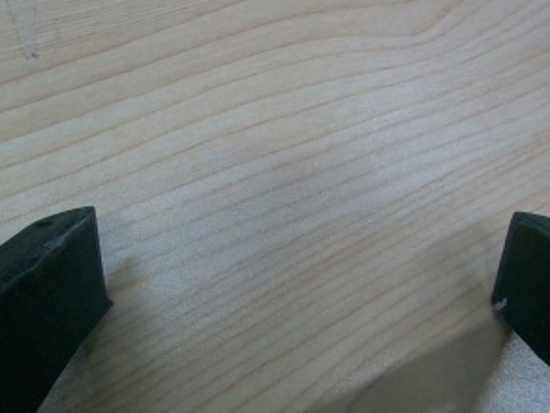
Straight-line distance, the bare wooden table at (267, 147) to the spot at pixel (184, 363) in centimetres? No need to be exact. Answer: 7 cm.
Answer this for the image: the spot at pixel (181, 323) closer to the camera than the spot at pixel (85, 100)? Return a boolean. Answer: True
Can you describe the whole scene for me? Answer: The camera looks down at a light wooden surface with curving grain lines. Two dark gripper fingers come in from the left and right edges, and nothing lies between them. A soft shadow falls on the wood near the bottom right.
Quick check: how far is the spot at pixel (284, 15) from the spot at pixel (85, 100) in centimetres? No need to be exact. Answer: 8 cm.
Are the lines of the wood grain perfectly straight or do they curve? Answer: The grain lines curve gently.
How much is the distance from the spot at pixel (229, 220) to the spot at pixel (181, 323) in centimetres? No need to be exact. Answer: 3 cm.
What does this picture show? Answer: It shows a close view of a pale wooden surface with a dark gripper finger at each side.
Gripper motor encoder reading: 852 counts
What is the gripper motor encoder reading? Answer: The gripper motor encoder reads 852 counts.
